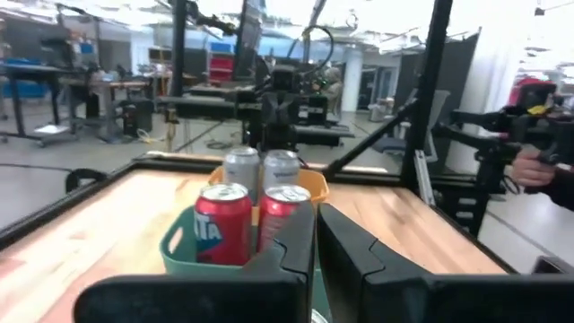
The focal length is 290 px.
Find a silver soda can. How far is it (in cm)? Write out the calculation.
Location: (242, 161)
Endpoints: (223, 175), (258, 175)
Size in the image = 258 - 223 = 35 px
Actual size ≈ 6.0 cm
Distance from the camera = focal length · actual size / size in the image = 290 · 6.0 / 35 = 49.7 cm
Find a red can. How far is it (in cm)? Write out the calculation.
Location: (221, 213)
Endpoints: (195, 224), (250, 224)
Size in the image = 250 - 195 = 55 px
Actual size ≈ 6.0 cm
Distance from the camera = focal length · actual size / size in the image = 290 · 6.0 / 55 = 31.6 cm
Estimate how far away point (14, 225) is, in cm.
42.5
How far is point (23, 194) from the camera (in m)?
2.466
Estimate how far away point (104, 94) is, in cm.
424.3
